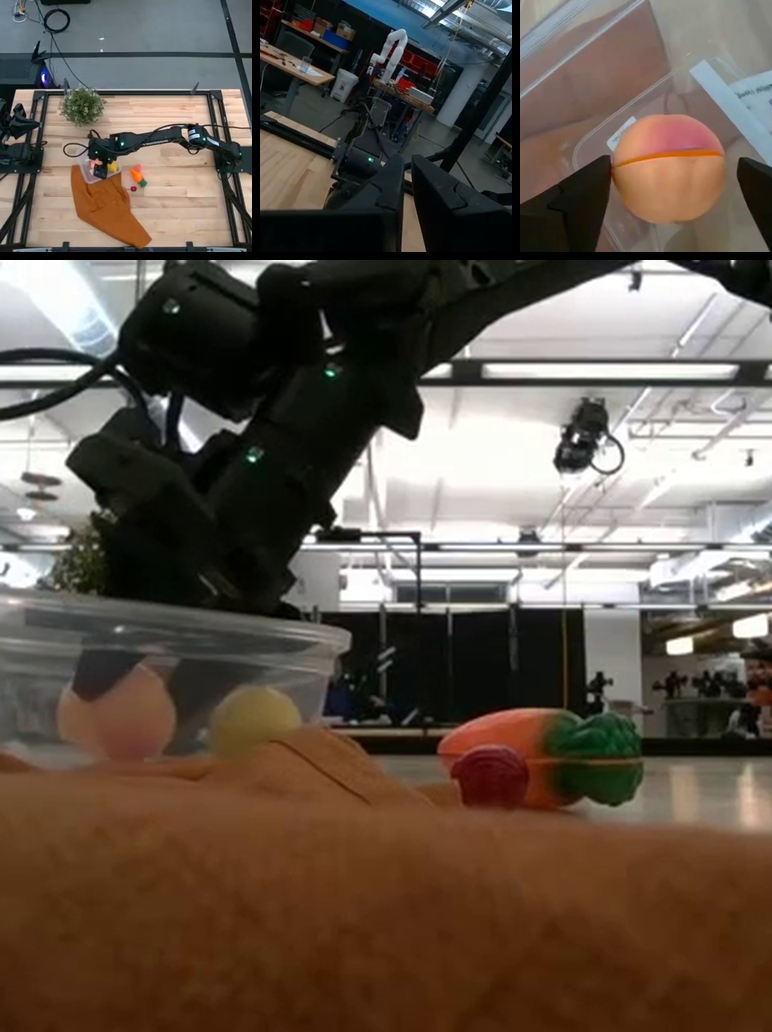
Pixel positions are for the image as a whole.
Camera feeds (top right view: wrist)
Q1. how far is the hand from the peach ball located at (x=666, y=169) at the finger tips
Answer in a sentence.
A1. The peach ball located at (x=666, y=169) lies roughly 1 cm from the fingertips.

